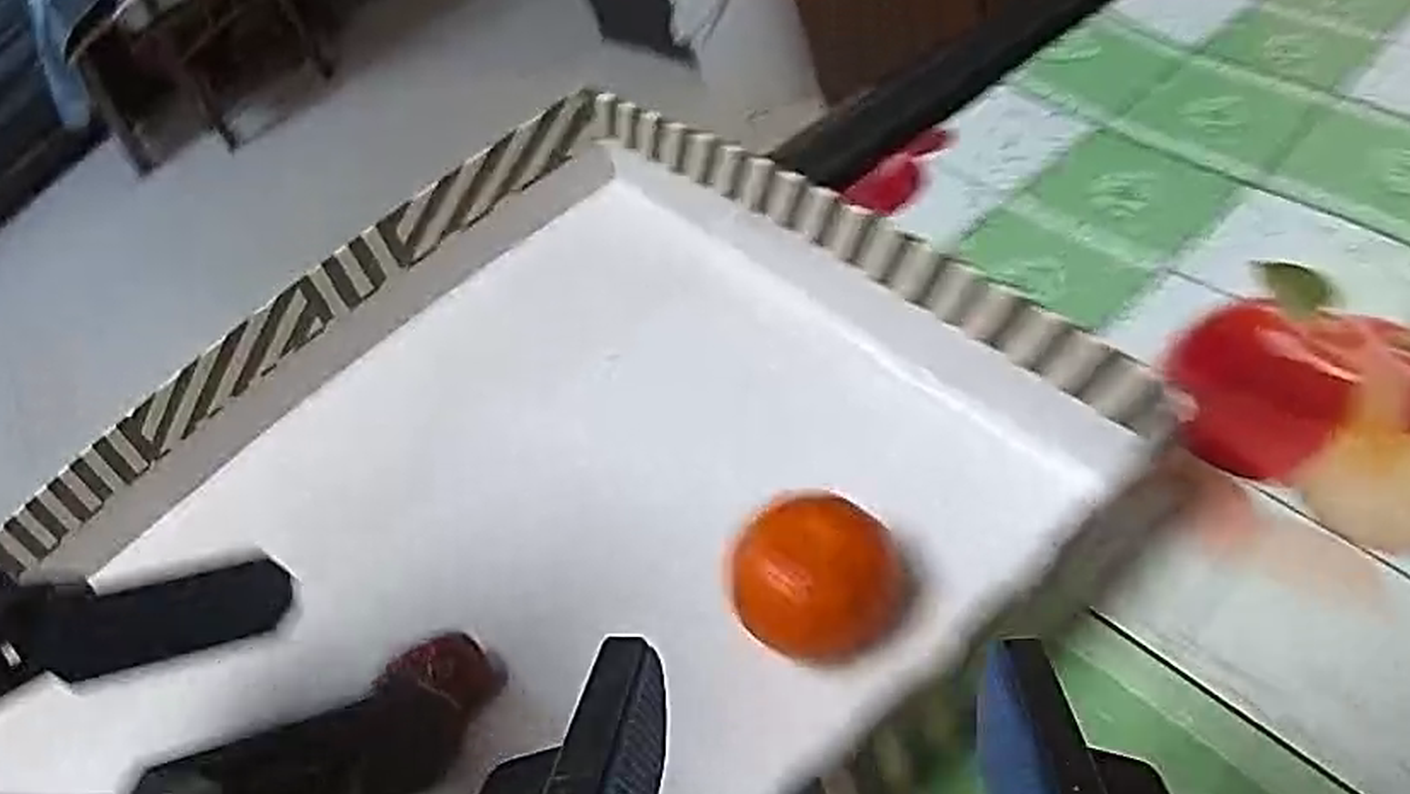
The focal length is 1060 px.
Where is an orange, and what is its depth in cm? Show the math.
Position in the image: (818, 583)
Endpoints: (742, 530), (889, 627)
Size in the image = √((889 − 742)² + (627 − 530)²) = 176 px
Actual size ≈ 3.4 cm
Distance = focal length × actual size / size in the image = 1060 × 3.4 / 176 = 20.5 cm
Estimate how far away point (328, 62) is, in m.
2.91
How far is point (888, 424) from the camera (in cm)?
24.5
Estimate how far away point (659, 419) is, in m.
0.27
